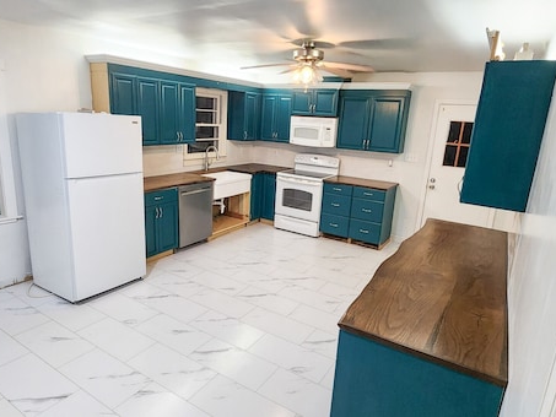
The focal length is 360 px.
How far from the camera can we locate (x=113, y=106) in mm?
3695

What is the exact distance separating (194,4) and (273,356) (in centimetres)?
259

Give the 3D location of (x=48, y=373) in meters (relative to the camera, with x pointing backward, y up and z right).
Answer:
(-2.31, -1.11, -1.54)

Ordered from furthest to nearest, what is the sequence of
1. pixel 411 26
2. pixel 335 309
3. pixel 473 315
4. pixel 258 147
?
pixel 258 147, pixel 335 309, pixel 411 26, pixel 473 315

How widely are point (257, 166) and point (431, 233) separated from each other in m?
3.78

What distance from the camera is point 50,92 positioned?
3.44 metres

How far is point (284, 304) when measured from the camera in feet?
11.3

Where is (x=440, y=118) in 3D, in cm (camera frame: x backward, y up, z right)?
(-498, 122, 217)

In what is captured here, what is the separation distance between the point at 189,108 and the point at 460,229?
3450 mm

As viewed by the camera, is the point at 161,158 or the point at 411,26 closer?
the point at 411,26

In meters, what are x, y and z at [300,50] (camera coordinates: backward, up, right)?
(-3.51, 1.54, 0.21)

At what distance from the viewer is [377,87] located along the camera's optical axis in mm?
5027

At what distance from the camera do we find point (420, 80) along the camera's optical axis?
504 cm

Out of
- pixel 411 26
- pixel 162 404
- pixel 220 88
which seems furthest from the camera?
pixel 220 88

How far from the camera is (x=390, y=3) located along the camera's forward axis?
91.3 inches

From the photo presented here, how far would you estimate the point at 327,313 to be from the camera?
336 cm

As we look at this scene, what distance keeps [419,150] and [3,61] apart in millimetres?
4951

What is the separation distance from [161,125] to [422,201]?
3746 millimetres

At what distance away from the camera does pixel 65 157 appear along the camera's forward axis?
9.39ft

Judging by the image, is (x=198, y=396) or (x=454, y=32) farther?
(x=454, y=32)

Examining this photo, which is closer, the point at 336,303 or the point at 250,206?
the point at 336,303

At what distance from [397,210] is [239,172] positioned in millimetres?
2471

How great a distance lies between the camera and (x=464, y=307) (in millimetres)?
1803
